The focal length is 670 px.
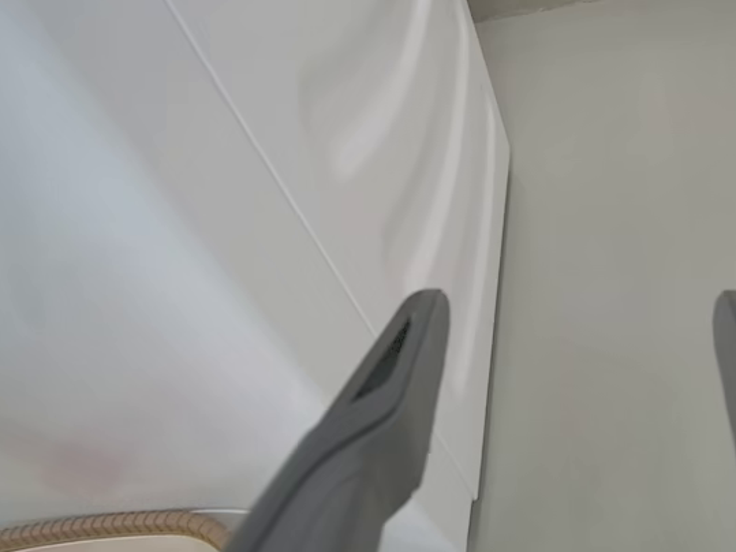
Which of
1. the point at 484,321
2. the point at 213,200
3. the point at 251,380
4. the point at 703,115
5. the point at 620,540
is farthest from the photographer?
the point at 703,115

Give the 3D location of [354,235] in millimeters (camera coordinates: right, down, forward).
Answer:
(-5, -19, 321)

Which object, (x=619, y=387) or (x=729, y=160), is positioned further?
(x=729, y=160)

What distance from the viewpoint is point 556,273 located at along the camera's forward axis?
55.7cm

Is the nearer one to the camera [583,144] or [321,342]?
[321,342]

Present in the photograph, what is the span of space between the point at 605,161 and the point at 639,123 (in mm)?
65

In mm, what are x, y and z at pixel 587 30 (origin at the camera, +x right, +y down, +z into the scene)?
(266, -305, 774)

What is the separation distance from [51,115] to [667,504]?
0.384 m

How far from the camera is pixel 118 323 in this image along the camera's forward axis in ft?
0.893

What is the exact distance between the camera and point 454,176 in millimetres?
474

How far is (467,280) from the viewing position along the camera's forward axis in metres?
0.484

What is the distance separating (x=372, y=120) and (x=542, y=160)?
13.87 inches

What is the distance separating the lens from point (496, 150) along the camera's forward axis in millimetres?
618

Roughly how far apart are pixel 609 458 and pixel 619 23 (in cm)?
55.8

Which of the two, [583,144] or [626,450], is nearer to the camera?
[626,450]

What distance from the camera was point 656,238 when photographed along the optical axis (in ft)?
1.753

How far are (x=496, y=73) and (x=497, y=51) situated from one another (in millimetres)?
46

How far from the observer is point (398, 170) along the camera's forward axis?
0.375 metres

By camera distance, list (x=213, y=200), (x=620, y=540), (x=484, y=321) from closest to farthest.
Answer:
(x=213, y=200), (x=620, y=540), (x=484, y=321)

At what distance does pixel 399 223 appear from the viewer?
37.3 centimetres

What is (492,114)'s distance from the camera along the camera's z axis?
24.18 inches

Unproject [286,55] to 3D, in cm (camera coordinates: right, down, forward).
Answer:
(-3.2, -8.9, 27.8)

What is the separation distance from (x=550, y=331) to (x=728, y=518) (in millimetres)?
191
